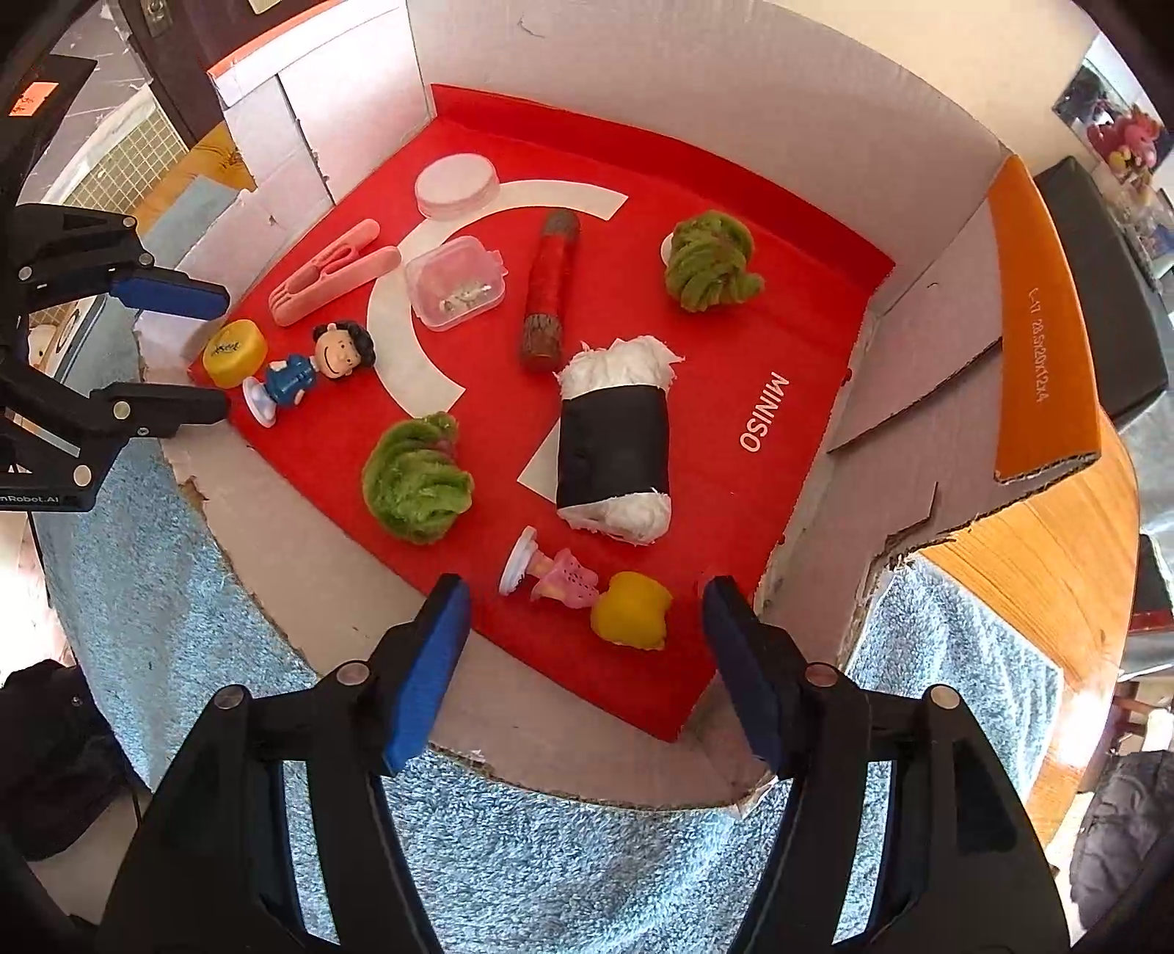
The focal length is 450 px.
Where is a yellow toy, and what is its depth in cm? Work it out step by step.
Pixel: (629, 614)
Edges: (623, 644), (640, 573)
Apparent span = √((640 - 623)² + (644 - 573)²) = 73 px
True span ≈ 2.0 cm
Depth = focal length · true span / apparent span = 450 · 2.0 / 73 = 12.3 cm
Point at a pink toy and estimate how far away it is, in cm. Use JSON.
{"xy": [336, 269], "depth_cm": 15.8}
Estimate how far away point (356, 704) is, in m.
0.06
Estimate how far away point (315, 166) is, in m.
0.16
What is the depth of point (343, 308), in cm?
16.4
